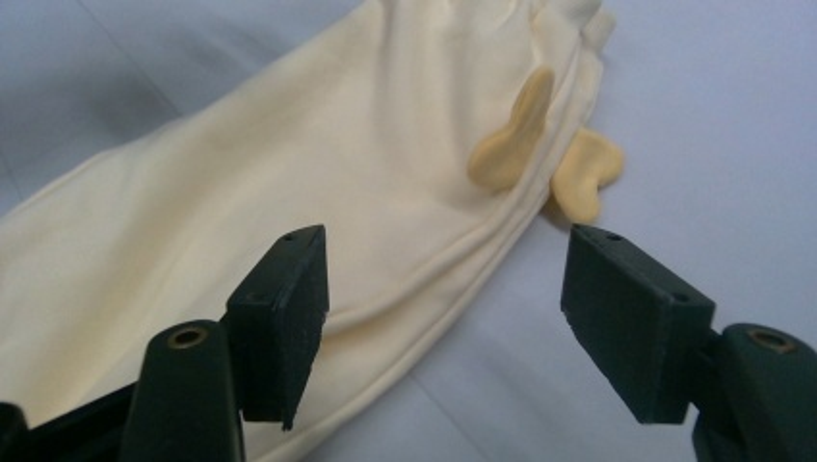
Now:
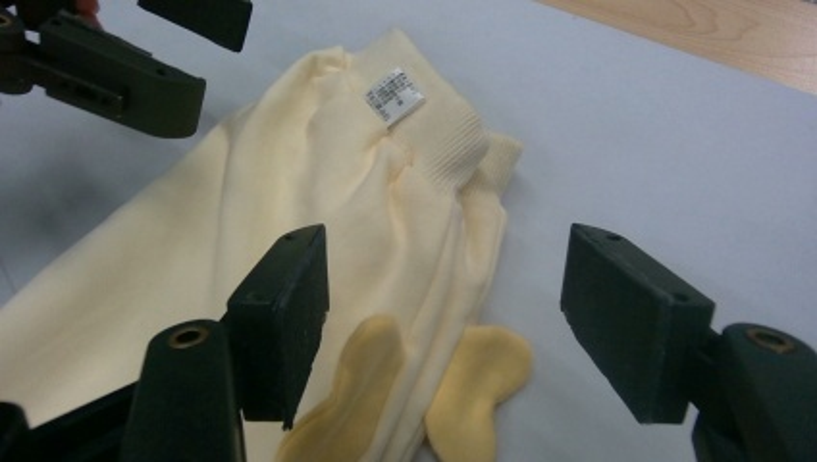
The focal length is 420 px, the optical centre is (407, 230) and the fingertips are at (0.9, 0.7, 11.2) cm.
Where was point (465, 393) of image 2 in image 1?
[580, 168]
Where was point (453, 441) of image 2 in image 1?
[573, 194]
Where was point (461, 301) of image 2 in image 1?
[577, 107]
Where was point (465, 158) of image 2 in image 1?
[586, 8]
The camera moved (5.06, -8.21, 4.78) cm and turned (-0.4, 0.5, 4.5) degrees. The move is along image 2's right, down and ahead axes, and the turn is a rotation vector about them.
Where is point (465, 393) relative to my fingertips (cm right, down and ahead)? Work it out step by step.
In image 1: (580, 168)
Lens distortion: small
With the camera's turn undone = (580, 168) rotated by (0.4, -0.5, -4.5) degrees = (570, 152)
Parallax in y = 152 - 393 = -241 px
Pixels from centre = 152 - 230 = -78 px
Depth = (focal length * move down - pixels from centre * move ahead) / parallax = (420 * (-8.21) - (-78) * 4.78) / (-241) = (-3448.2 - (-372.84)) / (-241) = -3075.36 / (-241) = 12.8 cm
Right of the camera = (x - centre x) * depth / focal length = (465 - 407) * 12.8 / 420 = 1.8 cm
Down from the camera = (y - centre y) * depth / focal length = (393 - 230) * 12.8 / 420 = 5.0 cm
Offset = (right, down, depth) - fingertips = (1.8, 5.0, 12.8) - (0.9, 0.7, 11.2) = (0.9, 4.3, 1.6) cm
Between the fingers? no
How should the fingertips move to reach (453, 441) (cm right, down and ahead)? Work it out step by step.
In image 1: (573, 194)
Lens distortion: small
With the camera's turn undone = (573, 194) rotated by (0.4, -0.5, -4.5) degrees = (565, 178)
Parallax in y = 178 - 441 = -263 px
Pixels from centre = 178 - 230 = -52 px
Depth = (focal length * move down - pixels from centre * move ahead) / parallax = (420 * (-8.21) - (-52) * 4.78) / (-263) = (-3448.2 - (-248.56)) / (-263) = -3199.64 / (-263) = 12.2 cm
Right of the camera = (x - centre x) * depth / focal length = (453 - 407) * 12.2 / 420 = 1.3 cm
Down from the camera = (y - centre y) * depth / focal length = (441 - 230) * 12.2 / 420 = 6.1 cm
Offset = (right, down, depth) - fingertips = (1.3, 6.1, 12.2) - (0.9, 0.7, 11.2) = (0.4, 5.4, 1.0) cm
Between the fingers? no
